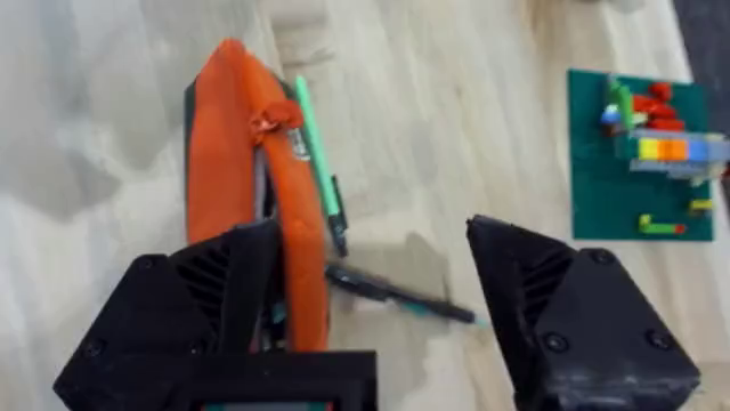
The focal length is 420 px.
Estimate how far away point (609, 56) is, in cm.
40.5
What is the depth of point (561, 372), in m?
0.10
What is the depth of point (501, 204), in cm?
36.4
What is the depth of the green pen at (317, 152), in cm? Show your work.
Real size ≈ 14.3 cm
Edge pixels: (297, 77), (346, 254)
Size in pixels = √((346 − 297)² + (254 − 77)²) = 184 px
Distance from the camera = focal length × real size ÷ size in pixels = 420 × 14.3 ÷ 184 = 32.6 cm
